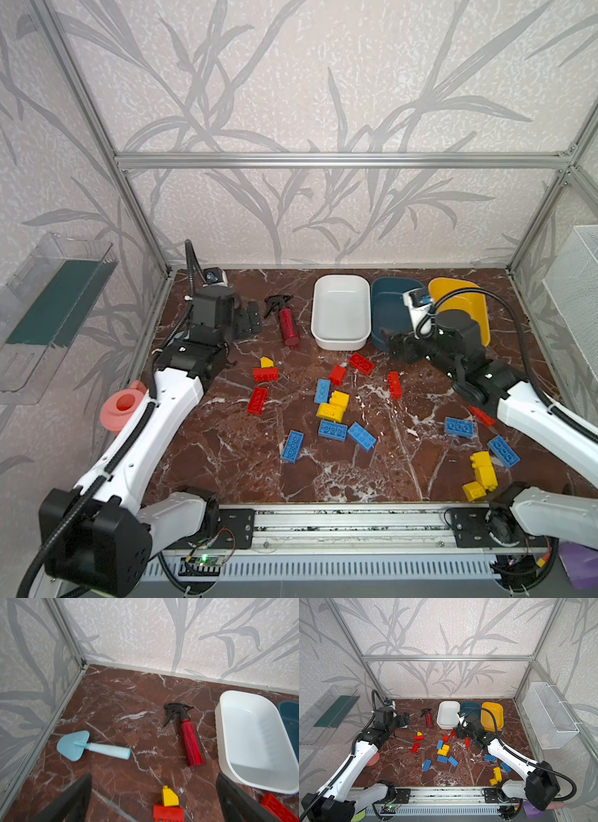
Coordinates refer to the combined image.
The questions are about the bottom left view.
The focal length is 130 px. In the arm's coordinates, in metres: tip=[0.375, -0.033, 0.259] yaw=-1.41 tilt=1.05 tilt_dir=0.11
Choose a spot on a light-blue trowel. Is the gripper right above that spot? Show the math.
Light-blue trowel: at (83, 746)
Spot straight below the gripper: (142, 793)
Offset right in the picture ≈ -0.154 m
Offset up in the picture ≈ 0.094 m
Picture right, in the arm's axes = (cos(yaw), sin(yaw)) = (cos(-1.41), sin(-1.41)) = (0.160, -0.987)
Picture up, in the arm's axes = (-sin(yaw), cos(yaw)) = (0.987, 0.160)
Move = offset right * picture right + offset up * picture up = -0.154 * (0.160, -0.987) + 0.094 * (0.987, 0.160) = (0.068, 0.167) m
Target = tip + move = (0.375, -0.033) + (0.068, 0.167) = (0.443, 0.134) m
Distance to move = sqrt(0.068^2 + 0.167^2) = 0.180 m
Lined up (within 0.02 m)? 0.180 >= 0.02, so no
